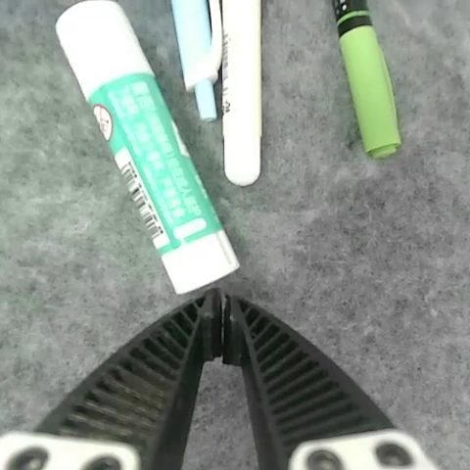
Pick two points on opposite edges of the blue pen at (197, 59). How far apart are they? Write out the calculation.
Actual size ~ 1.2 cm
Edges: (181, 60), (220, 58)
Size in pixels = sqrt((220 - 181)**2 + (60 - 58)**2) = 39 px
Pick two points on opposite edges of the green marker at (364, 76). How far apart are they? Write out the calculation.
Actual size ~ 1.3 cm
Edges: (347, 81), (389, 71)
Size in pixels = sqrt((389 - 347)**2 + (81 - 71)**2) = 43 px
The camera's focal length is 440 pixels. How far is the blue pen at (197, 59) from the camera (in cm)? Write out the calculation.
Distance = focal length * actual size / size in pixels = 440 * 1.2 / 39 = 13.5 cm
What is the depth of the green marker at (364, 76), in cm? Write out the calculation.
Distance = focal length * actual size / size in pixels = 440 * 1.3 / 43 = 13.3 cm
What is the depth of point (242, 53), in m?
0.136
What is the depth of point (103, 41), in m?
0.122
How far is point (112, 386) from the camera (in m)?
0.091
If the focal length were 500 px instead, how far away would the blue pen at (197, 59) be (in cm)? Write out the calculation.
Distance = focal length * actual size / size in pixels = 500 * 1.2 / 39 = 15.4 cm
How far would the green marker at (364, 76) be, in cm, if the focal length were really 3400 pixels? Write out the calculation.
Distance = focal length * actual size / size in pixels = 3400 * 1.3 / 43 = 102.8 cm
